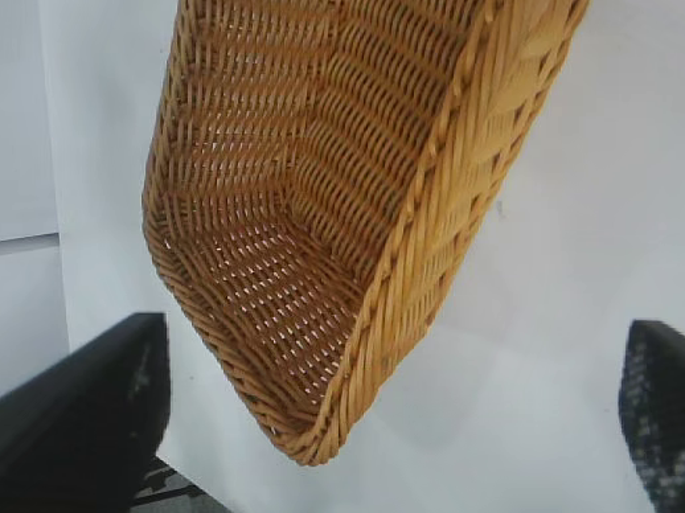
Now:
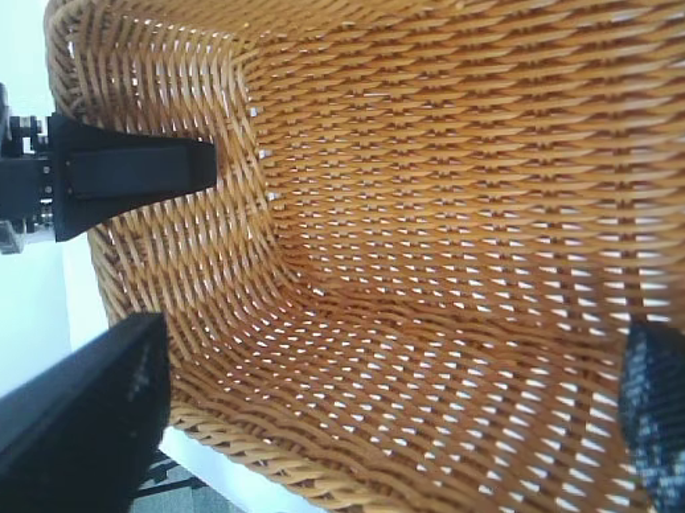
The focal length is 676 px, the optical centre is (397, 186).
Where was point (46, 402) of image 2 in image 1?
on the gripper
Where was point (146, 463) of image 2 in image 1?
on the gripper
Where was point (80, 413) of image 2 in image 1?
on the gripper
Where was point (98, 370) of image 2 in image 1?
on the gripper
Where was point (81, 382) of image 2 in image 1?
on the gripper
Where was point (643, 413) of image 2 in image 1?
on the gripper
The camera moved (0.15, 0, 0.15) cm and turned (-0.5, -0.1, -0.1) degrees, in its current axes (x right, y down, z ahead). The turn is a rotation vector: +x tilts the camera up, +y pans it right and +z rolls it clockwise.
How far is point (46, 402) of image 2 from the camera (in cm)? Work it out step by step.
In image 1: it moves with the camera, so can't triangulate
Depth ≈ 8.6 cm
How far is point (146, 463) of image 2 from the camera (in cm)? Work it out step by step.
In image 1: it moves with the camera, so can't triangulate
Depth ≈ 11.2 cm
